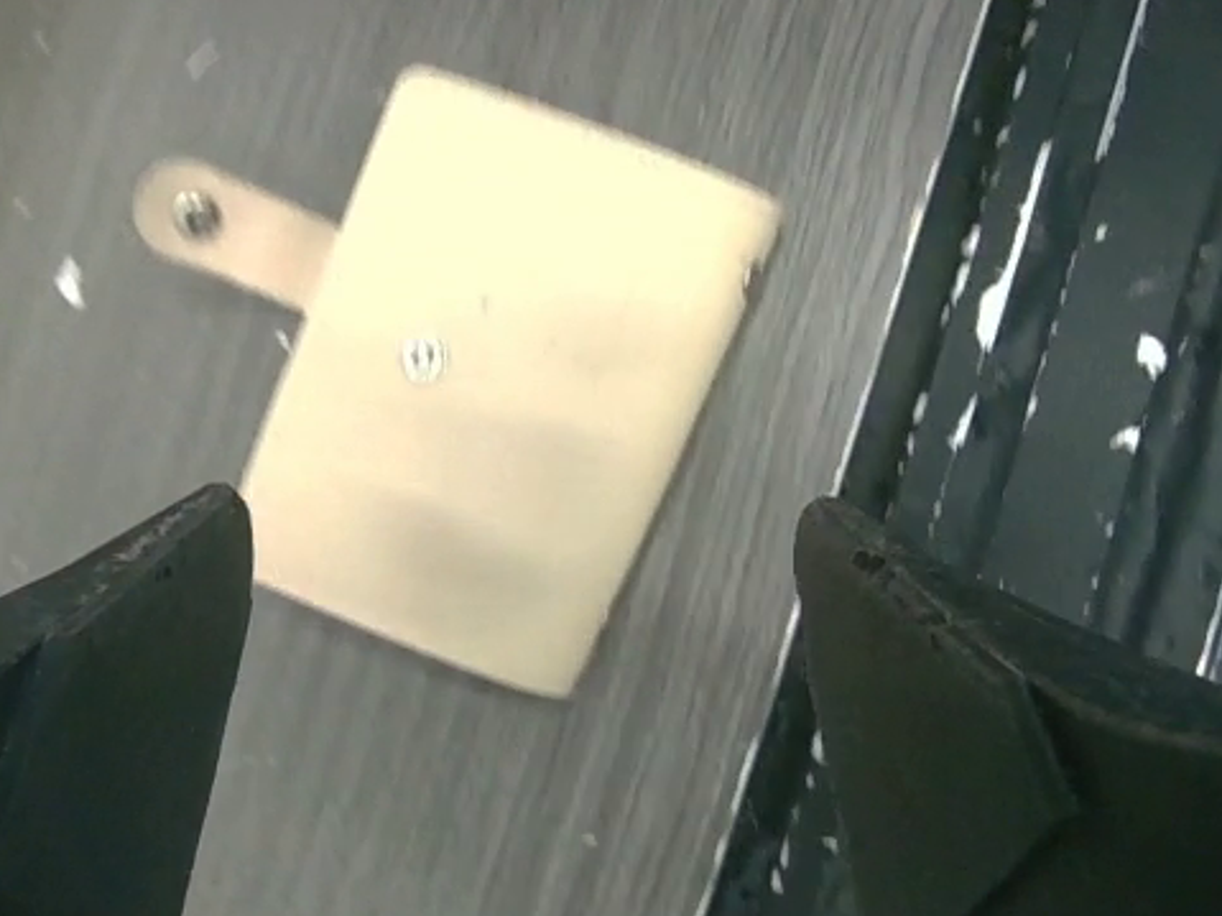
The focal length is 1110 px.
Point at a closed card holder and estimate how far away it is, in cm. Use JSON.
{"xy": [516, 381], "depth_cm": 20.9}
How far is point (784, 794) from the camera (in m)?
0.210
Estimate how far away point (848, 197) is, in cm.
22.2
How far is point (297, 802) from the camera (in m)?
0.237
